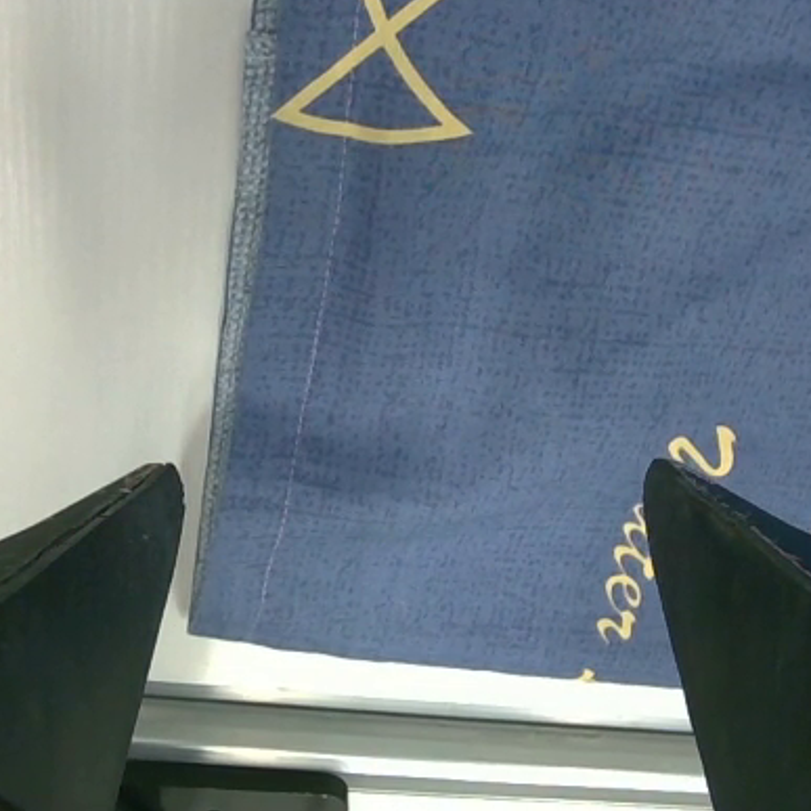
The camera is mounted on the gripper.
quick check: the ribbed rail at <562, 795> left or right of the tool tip Right.
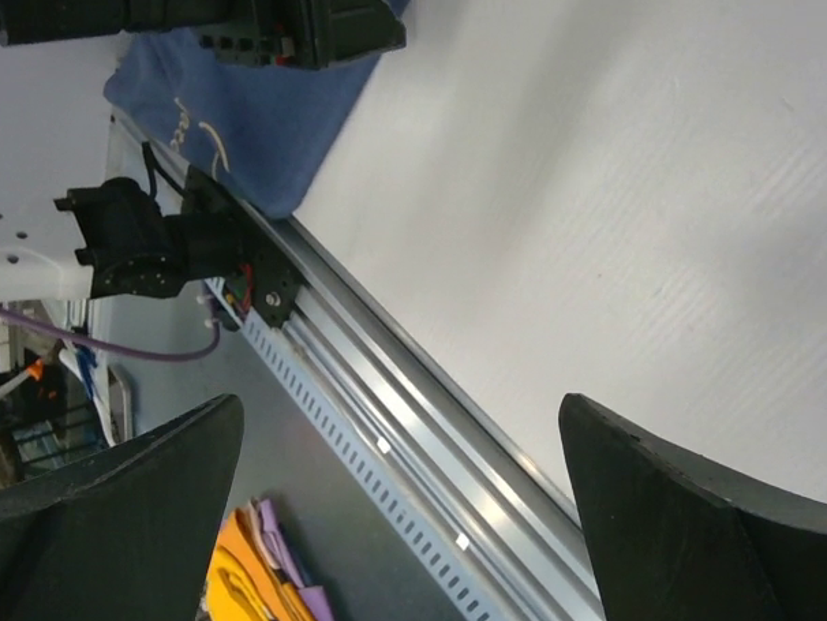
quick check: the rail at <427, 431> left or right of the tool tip Right.
